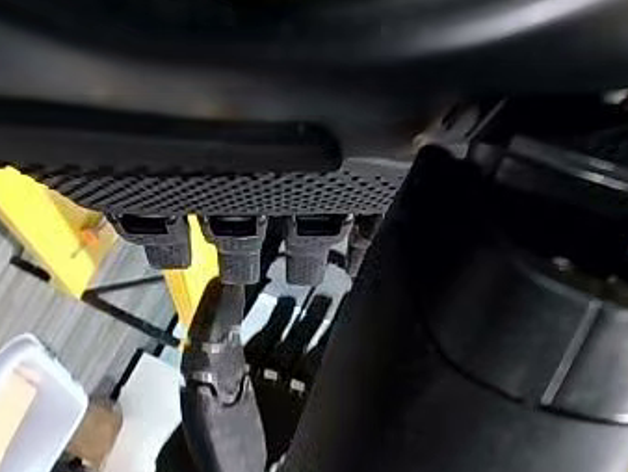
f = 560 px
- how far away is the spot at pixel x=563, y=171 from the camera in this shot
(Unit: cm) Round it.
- Depth: 6 centimetres.
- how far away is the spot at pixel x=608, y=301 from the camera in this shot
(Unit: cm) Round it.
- Roughly 6 centimetres from the viewpoint.
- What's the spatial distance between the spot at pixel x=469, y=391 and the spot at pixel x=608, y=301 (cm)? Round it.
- Somewhere around 2 centimetres.
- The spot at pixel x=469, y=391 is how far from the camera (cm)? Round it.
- I'd say 7 centimetres.
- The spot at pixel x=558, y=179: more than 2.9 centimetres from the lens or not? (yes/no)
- yes
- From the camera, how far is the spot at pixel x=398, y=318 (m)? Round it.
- 0.07 metres or so.
